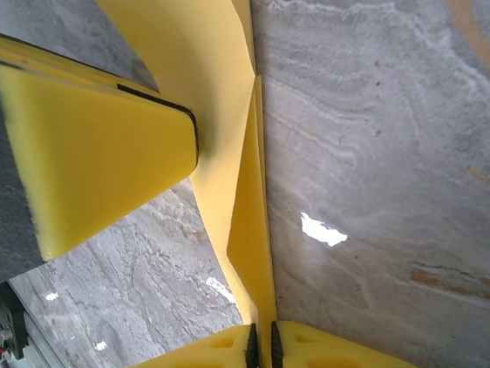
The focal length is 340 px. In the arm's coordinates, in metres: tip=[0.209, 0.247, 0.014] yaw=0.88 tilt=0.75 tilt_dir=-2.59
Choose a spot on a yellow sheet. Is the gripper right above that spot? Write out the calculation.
Yellow sheet: at (193, 44)
Going straight down, the gripper lands at: (264, 338)
Gap right in the picture ≈ -0.020 m
Gap up in the picture ≈ 0.078 m
Picture right, in the arm's axes = (cos(yaw), sin(yaw)) = (cos(0.88), sin(0.88)) = (0.637, 0.771)
Picture up, in the arm's axes = (-sin(yaw), cos(yaw)) = (-0.771, 0.637)
Move = gap right * picture right + gap up * picture up = -0.020 * (0.637, 0.771) + 0.078 * (-0.771, 0.637) = (-0.073, 0.034) m
New position = tip + move = (0.209, 0.247) + (-0.073, 0.034) = (0.136, 0.281) m
Distance to move = sqrt((-0.073)^2 + 0.034^2) = 0.081 m
Lined up (within 0.02 m)? 0.081 >= 0.02, so no
